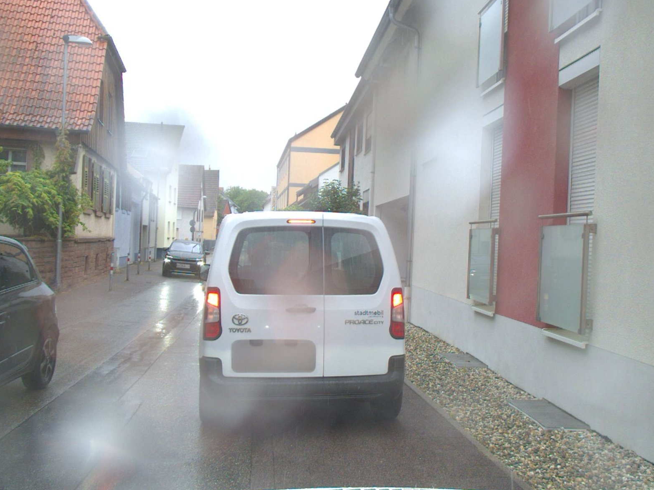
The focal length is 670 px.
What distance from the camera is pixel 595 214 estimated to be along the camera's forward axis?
19.2 ft

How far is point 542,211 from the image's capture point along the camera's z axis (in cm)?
721

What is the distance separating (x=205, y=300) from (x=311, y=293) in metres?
0.85

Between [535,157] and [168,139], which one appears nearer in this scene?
[535,157]

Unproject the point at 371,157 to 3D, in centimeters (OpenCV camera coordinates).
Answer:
(140, -259, 2088)

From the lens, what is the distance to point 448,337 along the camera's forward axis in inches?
432

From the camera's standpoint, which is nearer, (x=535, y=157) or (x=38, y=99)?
(x=535, y=157)

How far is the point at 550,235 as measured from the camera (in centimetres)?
688

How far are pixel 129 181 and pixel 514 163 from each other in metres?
30.3

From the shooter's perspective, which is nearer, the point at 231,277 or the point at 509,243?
the point at 231,277

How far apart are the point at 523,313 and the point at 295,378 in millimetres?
3415

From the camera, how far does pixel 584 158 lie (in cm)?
663

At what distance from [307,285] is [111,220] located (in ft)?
75.3

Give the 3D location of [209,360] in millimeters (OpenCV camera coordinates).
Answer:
(-926, 868, 5328)

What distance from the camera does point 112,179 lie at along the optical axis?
2628 cm

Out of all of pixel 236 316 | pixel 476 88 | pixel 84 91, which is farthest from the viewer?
pixel 84 91

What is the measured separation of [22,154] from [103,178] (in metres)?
4.97

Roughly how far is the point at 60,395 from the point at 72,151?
477 inches

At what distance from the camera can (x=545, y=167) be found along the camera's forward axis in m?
7.16

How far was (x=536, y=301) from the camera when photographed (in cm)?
733

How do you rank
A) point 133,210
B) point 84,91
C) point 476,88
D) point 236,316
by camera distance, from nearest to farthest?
1. point 236,316
2. point 476,88
3. point 84,91
4. point 133,210

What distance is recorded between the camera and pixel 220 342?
212 inches

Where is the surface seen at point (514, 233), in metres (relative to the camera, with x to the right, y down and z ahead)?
(2.27, -0.13, 8.10)
